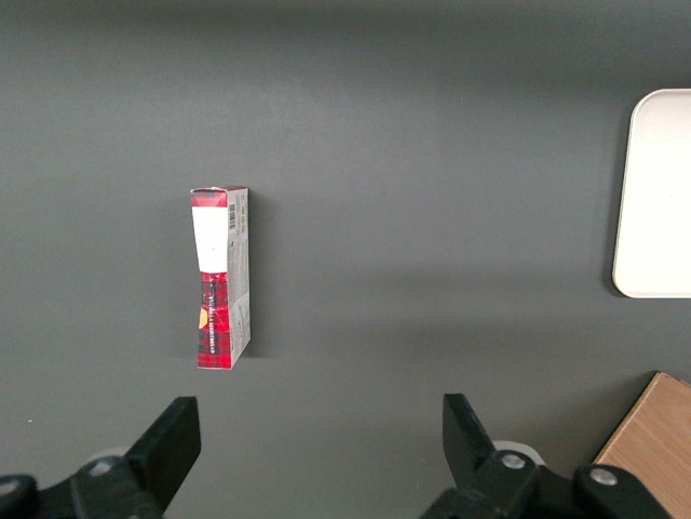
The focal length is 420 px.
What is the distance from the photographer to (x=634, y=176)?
528mm

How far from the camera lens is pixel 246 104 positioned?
506mm

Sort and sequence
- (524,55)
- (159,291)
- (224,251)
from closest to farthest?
(224,251)
(524,55)
(159,291)

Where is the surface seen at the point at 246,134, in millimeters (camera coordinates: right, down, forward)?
(-125, -160, 512)

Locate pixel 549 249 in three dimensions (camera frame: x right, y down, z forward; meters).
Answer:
(0.262, -0.021, 0.545)

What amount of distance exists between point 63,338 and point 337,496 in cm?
44.0

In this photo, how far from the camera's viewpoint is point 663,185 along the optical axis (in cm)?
53.1

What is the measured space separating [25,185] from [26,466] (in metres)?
0.408

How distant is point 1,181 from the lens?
457mm

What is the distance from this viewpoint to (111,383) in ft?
1.869

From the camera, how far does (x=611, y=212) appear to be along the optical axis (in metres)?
0.538

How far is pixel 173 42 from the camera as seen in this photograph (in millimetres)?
492

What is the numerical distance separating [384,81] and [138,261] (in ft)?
1.258

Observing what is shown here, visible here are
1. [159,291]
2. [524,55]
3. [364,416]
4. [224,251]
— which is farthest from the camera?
[364,416]

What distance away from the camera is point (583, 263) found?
0.550m

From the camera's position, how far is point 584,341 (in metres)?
0.570

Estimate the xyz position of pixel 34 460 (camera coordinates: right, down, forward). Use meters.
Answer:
(-0.448, 0.277, 0.594)

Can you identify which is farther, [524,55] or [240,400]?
[240,400]

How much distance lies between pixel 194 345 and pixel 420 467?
0.365 meters

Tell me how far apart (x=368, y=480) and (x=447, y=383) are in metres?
0.184

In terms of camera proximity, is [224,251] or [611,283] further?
[611,283]

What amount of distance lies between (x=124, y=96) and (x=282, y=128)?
0.192 m
